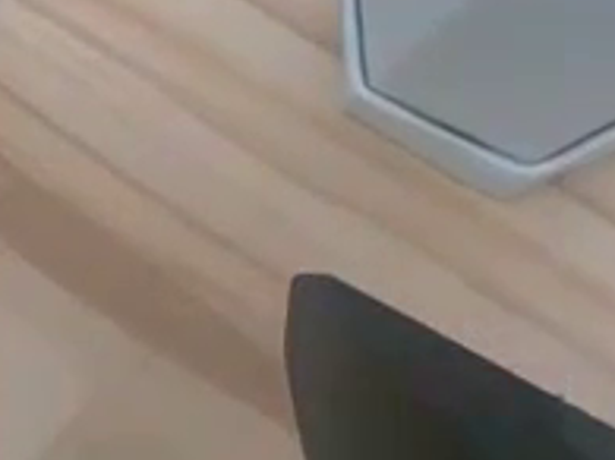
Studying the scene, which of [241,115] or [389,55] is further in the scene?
[241,115]

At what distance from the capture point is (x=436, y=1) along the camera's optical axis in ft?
1.03

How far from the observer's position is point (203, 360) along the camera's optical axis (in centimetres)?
37.4

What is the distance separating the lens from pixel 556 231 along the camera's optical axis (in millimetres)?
407

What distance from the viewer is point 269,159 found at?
1.334 feet

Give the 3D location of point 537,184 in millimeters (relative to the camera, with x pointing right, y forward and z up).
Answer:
(78, 394, 17)

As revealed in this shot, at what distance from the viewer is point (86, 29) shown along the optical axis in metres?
0.42

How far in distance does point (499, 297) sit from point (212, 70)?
0.454 feet

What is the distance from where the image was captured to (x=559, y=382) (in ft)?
1.27

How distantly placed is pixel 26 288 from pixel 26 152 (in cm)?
5.7

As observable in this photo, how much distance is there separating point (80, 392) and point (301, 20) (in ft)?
0.59

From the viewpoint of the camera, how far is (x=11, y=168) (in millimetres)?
393

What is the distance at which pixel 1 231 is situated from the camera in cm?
38.4

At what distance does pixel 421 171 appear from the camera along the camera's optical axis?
0.41 metres

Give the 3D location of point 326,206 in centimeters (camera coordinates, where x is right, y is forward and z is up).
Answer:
(0.5, 40.2, 0.9)

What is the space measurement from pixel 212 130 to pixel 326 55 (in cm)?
5.8

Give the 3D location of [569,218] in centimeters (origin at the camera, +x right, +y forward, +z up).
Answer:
(9.2, 40.9, 0.5)

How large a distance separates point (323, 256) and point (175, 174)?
64 millimetres

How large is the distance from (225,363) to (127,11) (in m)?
0.16
